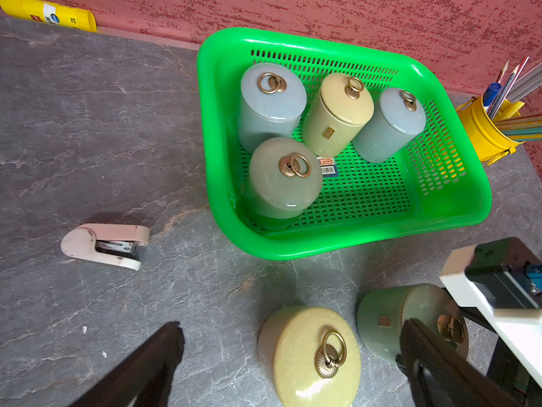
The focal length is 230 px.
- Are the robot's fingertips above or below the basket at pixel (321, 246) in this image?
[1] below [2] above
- 1
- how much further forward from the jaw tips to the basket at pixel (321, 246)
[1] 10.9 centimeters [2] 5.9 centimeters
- 1
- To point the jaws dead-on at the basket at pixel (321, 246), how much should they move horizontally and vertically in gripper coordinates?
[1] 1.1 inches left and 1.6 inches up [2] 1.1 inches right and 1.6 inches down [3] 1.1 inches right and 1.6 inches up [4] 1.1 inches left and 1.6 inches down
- 2
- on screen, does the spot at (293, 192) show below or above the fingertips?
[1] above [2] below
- 1
